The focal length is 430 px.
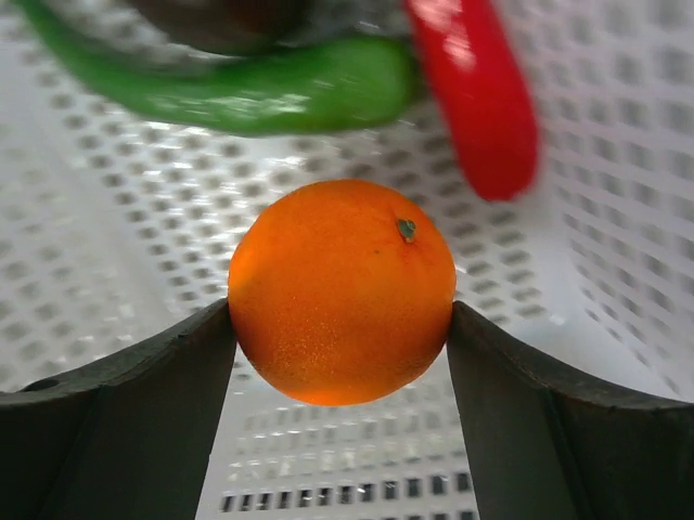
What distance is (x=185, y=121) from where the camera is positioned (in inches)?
5.95

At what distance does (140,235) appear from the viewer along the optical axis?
209 mm

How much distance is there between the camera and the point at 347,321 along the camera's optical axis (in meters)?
0.119

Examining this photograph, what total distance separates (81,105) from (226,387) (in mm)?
141

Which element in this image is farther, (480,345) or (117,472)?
(480,345)

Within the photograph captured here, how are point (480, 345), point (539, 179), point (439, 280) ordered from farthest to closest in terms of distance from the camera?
point (539, 179) → point (439, 280) → point (480, 345)

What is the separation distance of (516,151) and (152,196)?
0.159 meters

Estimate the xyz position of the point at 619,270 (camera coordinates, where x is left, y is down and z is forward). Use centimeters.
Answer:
(-8.3, 0.4, 13.3)

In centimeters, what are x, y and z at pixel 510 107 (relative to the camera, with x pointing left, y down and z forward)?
(-4.7, -4.5, 12.8)

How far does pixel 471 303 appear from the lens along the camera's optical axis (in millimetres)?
193

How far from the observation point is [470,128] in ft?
0.438

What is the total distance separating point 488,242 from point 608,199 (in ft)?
0.194

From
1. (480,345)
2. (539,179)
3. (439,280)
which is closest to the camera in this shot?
(480,345)

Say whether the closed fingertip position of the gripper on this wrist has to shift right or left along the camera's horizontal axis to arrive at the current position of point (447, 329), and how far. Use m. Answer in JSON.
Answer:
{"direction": "right", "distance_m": 0.034}

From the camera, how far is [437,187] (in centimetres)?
17.1

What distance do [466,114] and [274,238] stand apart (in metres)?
0.070

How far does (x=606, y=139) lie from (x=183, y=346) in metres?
0.120

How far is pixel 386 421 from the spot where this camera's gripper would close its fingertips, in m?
0.083

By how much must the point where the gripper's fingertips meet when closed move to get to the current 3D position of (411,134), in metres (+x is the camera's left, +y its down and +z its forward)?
(-0.027, -0.065, 0.014)

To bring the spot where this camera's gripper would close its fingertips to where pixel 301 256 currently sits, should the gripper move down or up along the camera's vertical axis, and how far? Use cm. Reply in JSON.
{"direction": "up", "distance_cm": 1.9}

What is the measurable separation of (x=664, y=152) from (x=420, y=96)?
0.279ft

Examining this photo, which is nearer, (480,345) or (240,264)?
(480,345)

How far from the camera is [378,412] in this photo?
0.208m

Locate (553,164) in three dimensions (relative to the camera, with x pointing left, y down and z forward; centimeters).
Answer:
(-6.8, -3.2, 14.6)

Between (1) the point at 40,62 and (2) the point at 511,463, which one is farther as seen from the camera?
(1) the point at 40,62

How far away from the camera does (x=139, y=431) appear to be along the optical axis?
83mm

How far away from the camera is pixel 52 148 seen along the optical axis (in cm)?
19.1
